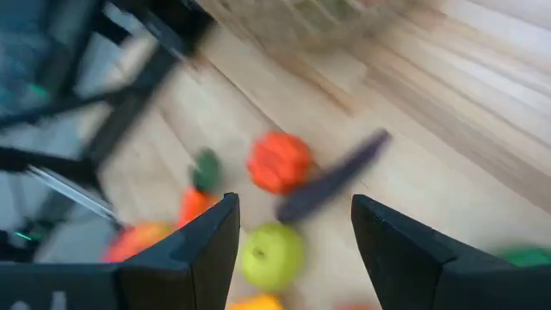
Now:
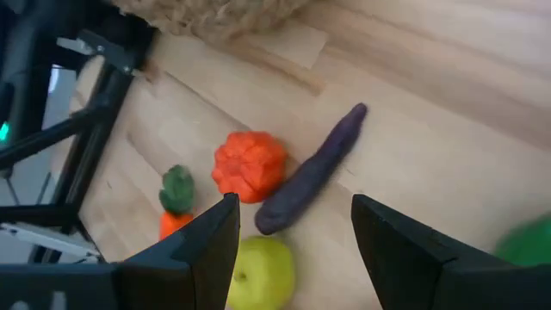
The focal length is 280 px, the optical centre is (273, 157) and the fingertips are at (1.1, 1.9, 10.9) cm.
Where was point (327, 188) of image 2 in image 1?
[341, 193]
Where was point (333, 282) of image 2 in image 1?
[336, 274]
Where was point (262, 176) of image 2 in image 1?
[290, 172]
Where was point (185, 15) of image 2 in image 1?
[260, 29]
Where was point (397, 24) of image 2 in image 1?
[430, 73]
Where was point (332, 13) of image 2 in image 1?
[375, 50]
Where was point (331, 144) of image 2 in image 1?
[351, 158]
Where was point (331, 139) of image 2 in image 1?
[353, 155]
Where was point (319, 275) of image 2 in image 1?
[324, 266]
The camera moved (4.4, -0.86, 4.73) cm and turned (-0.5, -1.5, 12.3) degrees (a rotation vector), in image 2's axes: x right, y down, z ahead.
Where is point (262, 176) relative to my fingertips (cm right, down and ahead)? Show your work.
Match in image 1: (290, 172)
Lens distortion: small
With the camera's turn undone = (290, 172) rotated by (0.5, 1.5, -12.3) degrees = (300, 165)
Parallax in x = 300 - 262 = 38 px
Pixels from centre = 300 - 273 = 27 px
Depth = (focal length · move right - pixels from centre · move ahead) / parallax = (280 · 4.4 - 27 · 4.73) / 38 = (1232 - 127.71) / 38 = 1104.29 / 38 = 29.1 cm
Right of the camera = (x - centre x) · depth / focal length = (262 - 273) · 29.1 / 280 = -1.1 cm
Down from the camera = (y - centre y) · depth / focal length = (176 - 157) · 29.1 / 280 = 2.0 cm
From the fingertips = (right, down, depth) - fingertips = (-1.1, 2.0, 29.1) - (1.1, 1.9, 10.9) = (-2.2, 0.1, 18.2) cm
Between the fingers? no
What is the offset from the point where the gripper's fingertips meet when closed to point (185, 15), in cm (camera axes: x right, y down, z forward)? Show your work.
Match in image 1: (260, 29)
Lens distortion: small
With the camera's turn undone = (260, 29) rotated by (0.5, 1.5, -12.3) degrees = (240, 31)
Parallax in x = 240 - 185 = 55 px
Pixels from centre = 240 - 273 = -33 px
Depth = (focal length · move right - pixels from centre · move ahead) / parallax = (280 · 4.4 - (-33) · 4.73) / 55 = (1232 - (-156.09)) / 55 = 1388.09 / 55 = 25.2 cm
Right of the camera = (x - centre x) · depth / focal length = (185 - 273) · 25.2 / 280 = -7.9 cm
Down from the camera = (y - centre y) · depth / focal length = (15 - 157) · 25.2 / 280 = -12.8 cm
From the fingertips = (right, down, depth) - fingertips = (-7.9, -12.8, 25.2) - (1.1, 1.9, 10.9) = (-9.0, -14.7, 14.3) cm
Between the fingers? no
